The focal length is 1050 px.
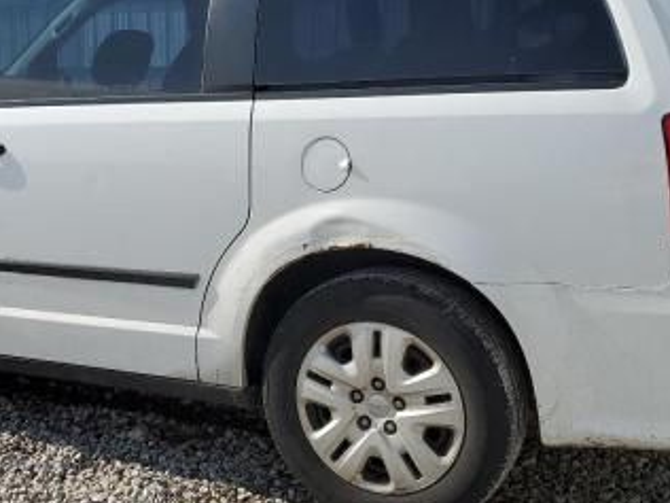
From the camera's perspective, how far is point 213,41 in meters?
3.11

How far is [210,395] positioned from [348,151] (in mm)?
906

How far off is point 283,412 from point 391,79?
3.30 ft

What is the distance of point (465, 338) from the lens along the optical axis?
2.80 m

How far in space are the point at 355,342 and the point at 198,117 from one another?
804mm

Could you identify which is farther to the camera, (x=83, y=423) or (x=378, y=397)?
(x=83, y=423)

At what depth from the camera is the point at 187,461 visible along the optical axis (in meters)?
3.57

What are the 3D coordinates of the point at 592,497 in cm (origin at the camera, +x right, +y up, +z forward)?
(80, -77, 334)

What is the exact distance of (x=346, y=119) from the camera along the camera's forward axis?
114 inches

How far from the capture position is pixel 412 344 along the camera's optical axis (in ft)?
9.49

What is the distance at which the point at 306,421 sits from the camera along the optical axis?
3.05 metres

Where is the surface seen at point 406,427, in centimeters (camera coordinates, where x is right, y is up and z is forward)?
(19, -49, 292)

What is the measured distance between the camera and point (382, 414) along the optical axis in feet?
9.68

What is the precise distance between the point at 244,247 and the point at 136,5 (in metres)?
0.92

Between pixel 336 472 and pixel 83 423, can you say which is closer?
pixel 336 472

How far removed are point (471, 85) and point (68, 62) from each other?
1340mm

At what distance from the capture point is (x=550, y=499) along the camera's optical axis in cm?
332

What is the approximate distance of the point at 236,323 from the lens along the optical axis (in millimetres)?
3096

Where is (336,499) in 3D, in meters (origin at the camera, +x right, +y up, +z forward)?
(0.00, -0.73, 3.07)

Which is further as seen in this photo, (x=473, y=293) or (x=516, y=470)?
(x=516, y=470)

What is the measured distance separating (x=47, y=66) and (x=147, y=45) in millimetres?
381
